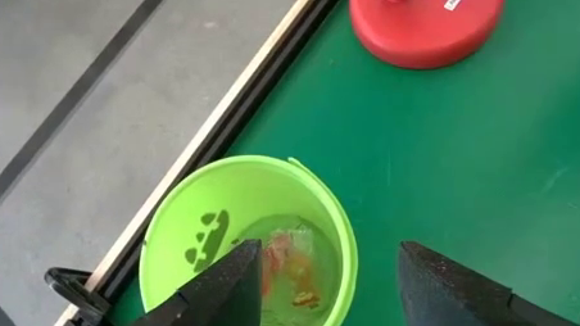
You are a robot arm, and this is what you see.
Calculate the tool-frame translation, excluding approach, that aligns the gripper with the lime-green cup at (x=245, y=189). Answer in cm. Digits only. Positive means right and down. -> -5.0, 6.4
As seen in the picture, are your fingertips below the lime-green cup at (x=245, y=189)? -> yes
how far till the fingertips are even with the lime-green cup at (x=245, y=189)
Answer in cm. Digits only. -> 22.3
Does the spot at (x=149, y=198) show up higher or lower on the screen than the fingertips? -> higher
